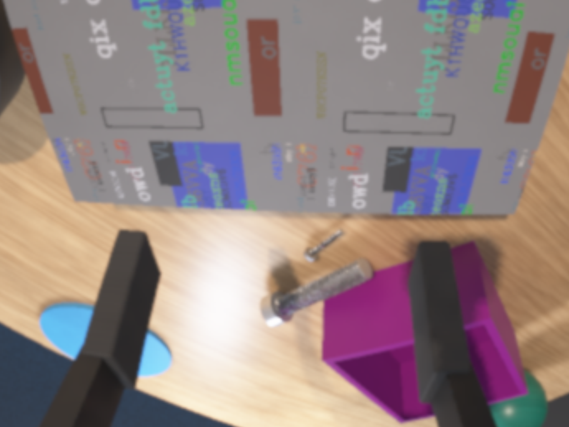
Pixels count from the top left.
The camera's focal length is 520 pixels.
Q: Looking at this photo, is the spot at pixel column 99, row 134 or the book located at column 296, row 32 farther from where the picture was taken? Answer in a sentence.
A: Between the spot at pixel column 99, row 134 and the book located at column 296, row 32, the object deeper in the scene is the spot at pixel column 99, row 134.
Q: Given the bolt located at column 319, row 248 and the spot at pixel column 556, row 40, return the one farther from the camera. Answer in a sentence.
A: As for the bolt located at column 319, row 248 and the spot at pixel column 556, row 40, the farther away is the bolt located at column 319, row 248.
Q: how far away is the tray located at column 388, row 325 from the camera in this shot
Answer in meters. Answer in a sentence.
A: Measured from the camera, the tray located at column 388, row 325 is 0.246 m away.
